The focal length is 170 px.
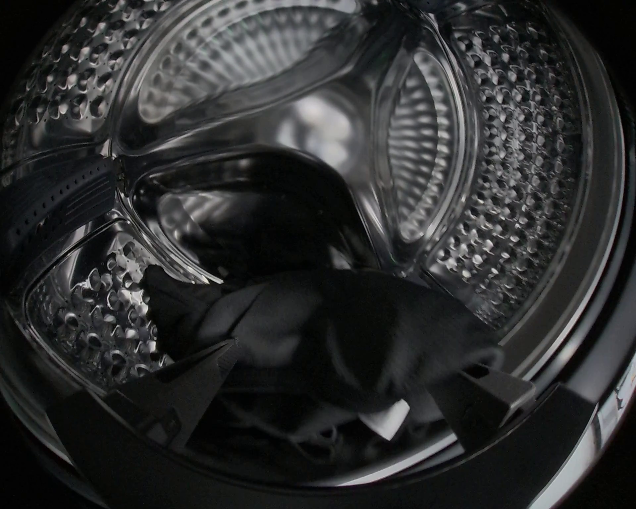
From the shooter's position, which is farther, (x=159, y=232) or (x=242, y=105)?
(x=159, y=232)

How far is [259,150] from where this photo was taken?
13.9cm

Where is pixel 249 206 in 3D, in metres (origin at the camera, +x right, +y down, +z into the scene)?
(-0.074, -0.053, 0.180)

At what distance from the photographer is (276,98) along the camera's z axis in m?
0.115

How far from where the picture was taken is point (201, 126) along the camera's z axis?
12.0 cm

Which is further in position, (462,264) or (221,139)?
(462,264)

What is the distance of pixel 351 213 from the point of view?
196 mm

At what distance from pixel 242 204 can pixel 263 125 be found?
85 millimetres

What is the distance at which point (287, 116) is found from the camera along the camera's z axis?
125 millimetres

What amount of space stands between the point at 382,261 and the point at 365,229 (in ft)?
0.240

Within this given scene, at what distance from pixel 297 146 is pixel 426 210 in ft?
0.722

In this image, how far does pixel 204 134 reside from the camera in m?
0.125

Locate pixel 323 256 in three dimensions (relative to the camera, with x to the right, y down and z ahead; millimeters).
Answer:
(8, 4, 234)

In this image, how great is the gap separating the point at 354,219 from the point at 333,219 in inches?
1.04

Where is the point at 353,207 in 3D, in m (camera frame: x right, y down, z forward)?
(0.041, -0.052, 0.190)

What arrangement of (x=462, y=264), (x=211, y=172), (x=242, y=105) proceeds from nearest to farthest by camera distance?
1. (x=242, y=105)
2. (x=211, y=172)
3. (x=462, y=264)

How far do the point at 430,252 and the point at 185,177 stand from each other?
0.372 meters

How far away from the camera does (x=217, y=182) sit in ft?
0.514

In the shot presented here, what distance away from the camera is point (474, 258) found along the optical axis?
203 millimetres

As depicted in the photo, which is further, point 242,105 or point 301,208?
point 301,208

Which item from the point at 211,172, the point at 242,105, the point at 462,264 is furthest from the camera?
the point at 462,264

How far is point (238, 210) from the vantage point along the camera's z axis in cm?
18.3

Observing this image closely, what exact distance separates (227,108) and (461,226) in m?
0.347
